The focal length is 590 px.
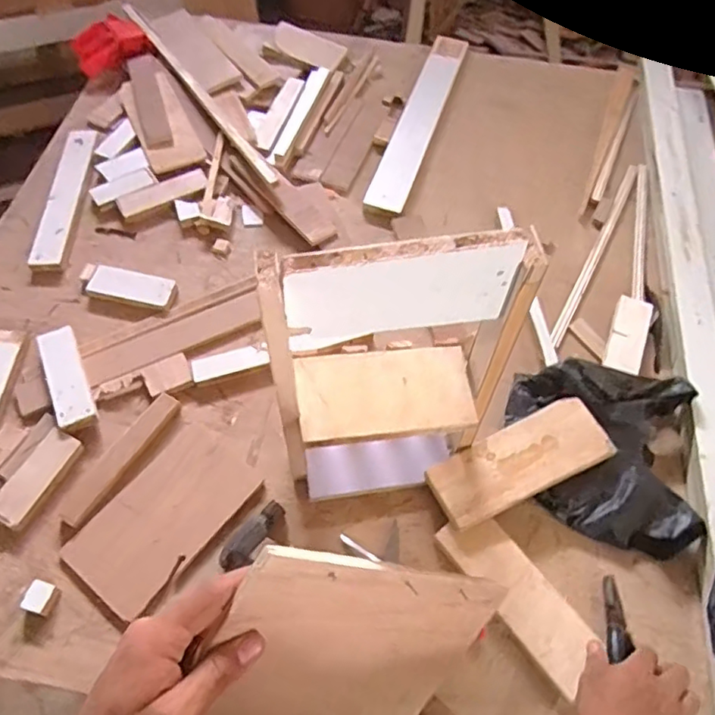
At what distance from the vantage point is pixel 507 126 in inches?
42.21

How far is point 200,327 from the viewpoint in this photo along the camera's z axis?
82.8 centimetres

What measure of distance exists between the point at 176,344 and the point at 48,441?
19.9 cm

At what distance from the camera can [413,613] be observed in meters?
0.438

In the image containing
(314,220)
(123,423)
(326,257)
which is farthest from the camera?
(314,220)

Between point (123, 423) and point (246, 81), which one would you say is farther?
point (246, 81)

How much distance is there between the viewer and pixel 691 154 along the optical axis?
102.3 cm

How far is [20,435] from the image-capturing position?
0.732 meters

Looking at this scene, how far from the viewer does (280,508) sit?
27.21 inches

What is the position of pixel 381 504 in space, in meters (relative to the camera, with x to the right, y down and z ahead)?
(0.029, 0.177, 0.710)

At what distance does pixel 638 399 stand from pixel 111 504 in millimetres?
663

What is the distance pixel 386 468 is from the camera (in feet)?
2.371

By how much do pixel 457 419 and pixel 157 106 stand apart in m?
0.810

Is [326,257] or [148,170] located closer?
[326,257]

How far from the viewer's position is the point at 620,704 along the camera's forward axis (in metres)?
0.517

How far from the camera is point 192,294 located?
85.4 centimetres

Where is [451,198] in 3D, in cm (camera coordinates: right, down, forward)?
(15.7, -26.6, 98.2)

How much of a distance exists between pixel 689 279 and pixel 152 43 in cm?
103.4

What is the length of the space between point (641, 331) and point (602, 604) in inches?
14.85

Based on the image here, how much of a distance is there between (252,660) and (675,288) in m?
0.783

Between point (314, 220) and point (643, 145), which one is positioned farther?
point (643, 145)

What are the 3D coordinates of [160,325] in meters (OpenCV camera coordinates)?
(-0.278, -0.045, 0.829)

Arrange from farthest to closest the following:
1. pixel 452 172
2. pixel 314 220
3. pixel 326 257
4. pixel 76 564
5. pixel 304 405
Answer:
pixel 452 172, pixel 314 220, pixel 76 564, pixel 304 405, pixel 326 257
